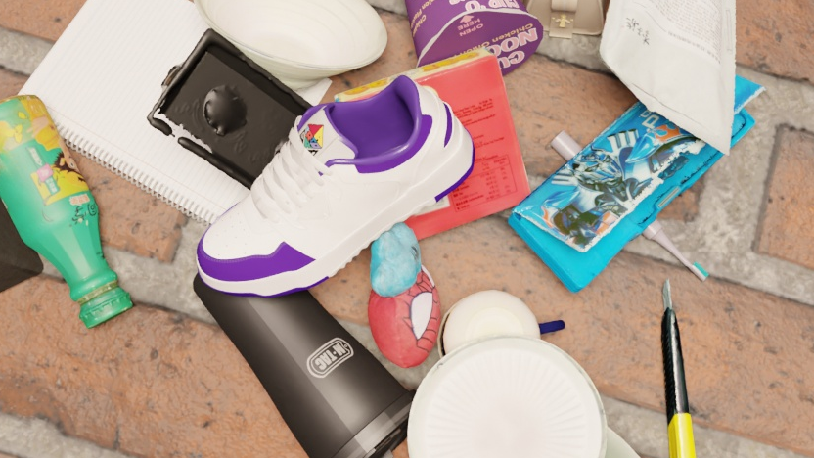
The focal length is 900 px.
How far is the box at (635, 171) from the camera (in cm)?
79.1
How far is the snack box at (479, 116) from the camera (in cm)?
79.3
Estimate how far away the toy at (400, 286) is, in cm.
76.1
